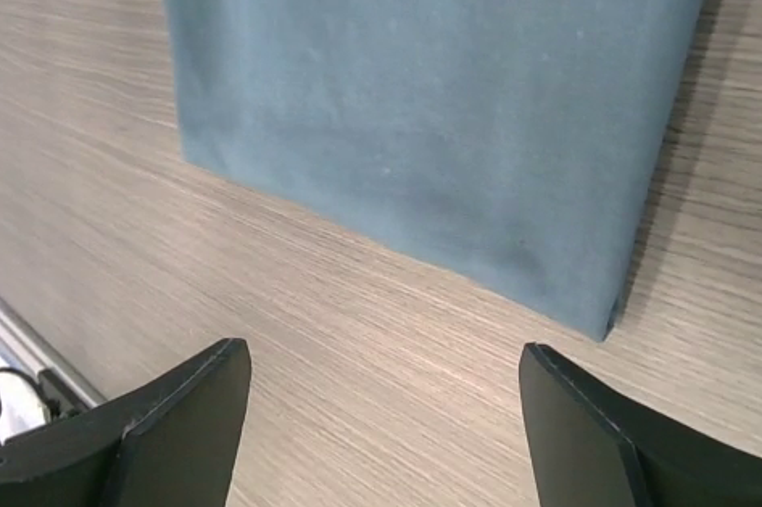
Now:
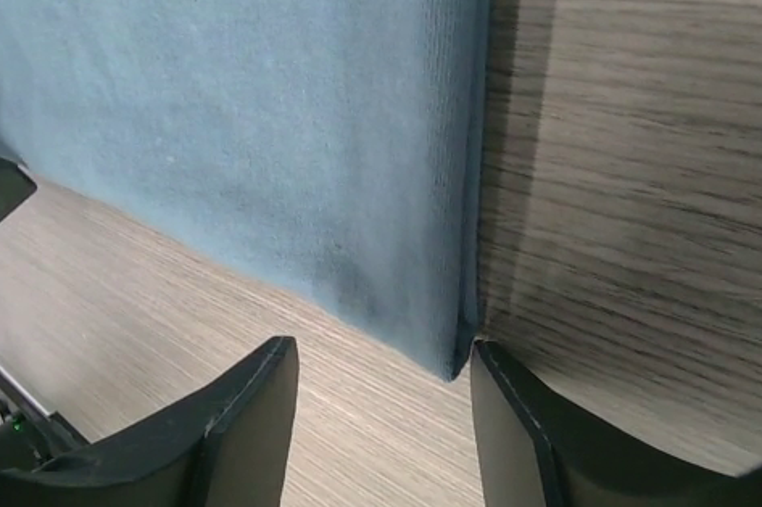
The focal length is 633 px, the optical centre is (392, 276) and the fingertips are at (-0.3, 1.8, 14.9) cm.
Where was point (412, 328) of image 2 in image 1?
[580, 301]
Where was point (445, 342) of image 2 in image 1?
[606, 311]
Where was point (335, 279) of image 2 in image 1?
[515, 266]
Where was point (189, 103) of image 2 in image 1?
[414, 132]
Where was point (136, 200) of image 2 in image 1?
[345, 200]
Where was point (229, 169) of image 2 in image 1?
[439, 181]
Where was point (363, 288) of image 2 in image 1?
[538, 274]
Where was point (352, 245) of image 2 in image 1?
[534, 241]
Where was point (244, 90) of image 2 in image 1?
[468, 126]
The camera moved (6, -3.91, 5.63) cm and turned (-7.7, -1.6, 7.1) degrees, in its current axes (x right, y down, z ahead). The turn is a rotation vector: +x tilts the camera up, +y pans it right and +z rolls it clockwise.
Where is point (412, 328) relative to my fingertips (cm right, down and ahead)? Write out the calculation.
Match in image 1: (580, 301)
Lens distortion: small
Without the rotation = (580, 301) rotated by (7.7, 1.6, -7.1) degrees = (597, 191)
Parallax in x = 597 - 412 = 185 px
Pixels from centre = 597 - 392 = 205 px
Depth = (focal length * move right - pixels from centre * move ahead) / parallax = (633 * 6 - 205 * 5.63) / 185 = (3798 - 1154.15) / 185 = 2643.85 / 185 = 14.3 cm
Right of the camera = (x - centre x) * depth / focal length = (412 - 392) * 14.3 / 633 = 0.5 cm
Down from the camera = (y - centre y) * depth / focal length = (328 - 276) * 14.3 / 633 = 1.2 cm
Offset = (right, down, depth) - fingertips = (0.5, 1.2, 14.3) - (-0.3, 1.8, 14.9) = (0.8, -0.6, -0.6) cm
Between the fingers? yes
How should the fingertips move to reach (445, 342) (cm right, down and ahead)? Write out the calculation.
Match in image 1: (606, 311)
Lens distortion: small
Without the rotation = (606, 311) rotated by (7.7, 1.6, -7.1) degrees = (624, 198)
Parallax in x = 624 - 445 = 179 px
Pixels from centre = 624 - 392 = 232 px
Depth = (focal length * move right - pixels from centre * move ahead) / parallax = (633 * 6 - 232 * 5.63) / 179 = (3798 - 1306.16) / 179 = 2491.84 / 179 = 13.9 cm
Right of the camera = (x - centre x) * depth / focal length = (445 - 392) * 13.9 / 633 = 1.2 cm
Down from the camera = (y - centre y) * depth / focal length = (342 - 276) * 13.9 / 633 = 1.4 cm
Offset = (right, down, depth) - fingertips = (1.2, 1.4, 13.9) - (-0.3, 1.8, 14.9) = (1.5, -0.4, -1.0) cm
Between the fingers? maybe
